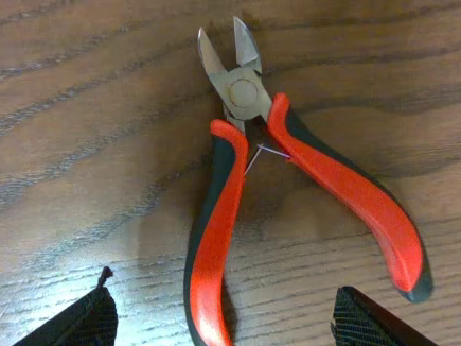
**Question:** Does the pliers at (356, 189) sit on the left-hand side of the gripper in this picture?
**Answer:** no

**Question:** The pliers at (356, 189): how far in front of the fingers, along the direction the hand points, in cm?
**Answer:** Roughly 2 centimetres ahead of the tips.

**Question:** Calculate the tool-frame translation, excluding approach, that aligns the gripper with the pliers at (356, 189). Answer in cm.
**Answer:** The gripper should go 4 centimetres right and 3 centimetres up.

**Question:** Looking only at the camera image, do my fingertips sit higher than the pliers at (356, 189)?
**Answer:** No.

